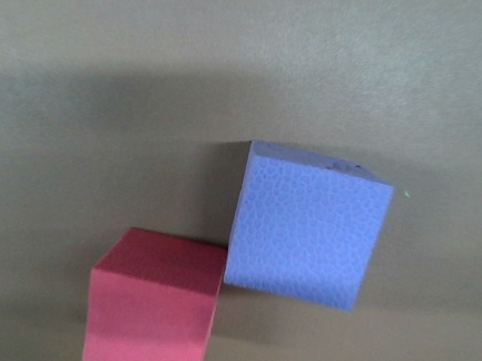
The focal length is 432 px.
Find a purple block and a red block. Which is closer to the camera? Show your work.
Purple block: at (307, 225), depth ≈ 18.1 cm
Red block: at (152, 313), depth ≈ 20.1 cm
Compare the depths: 18.1 < 20.1
Answer: purple block
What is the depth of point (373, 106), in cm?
22.2
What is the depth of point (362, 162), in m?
0.231
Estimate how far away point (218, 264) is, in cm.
23.0
